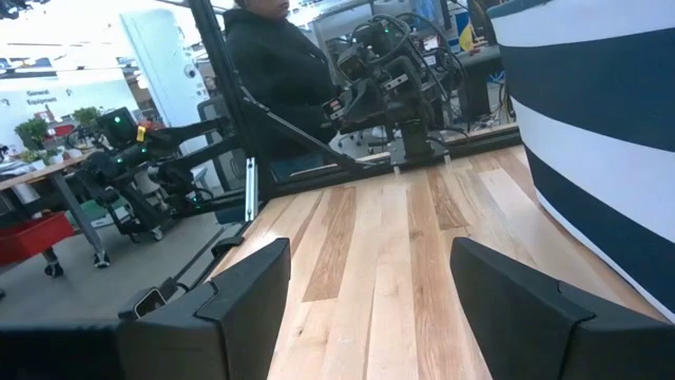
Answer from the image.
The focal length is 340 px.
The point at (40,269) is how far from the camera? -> 140.5 inches
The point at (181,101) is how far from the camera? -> 147.6 inches
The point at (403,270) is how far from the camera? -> 16.4 inches
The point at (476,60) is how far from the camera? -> 44.1 inches
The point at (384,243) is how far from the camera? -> 19.2 inches
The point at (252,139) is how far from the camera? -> 30.4 inches
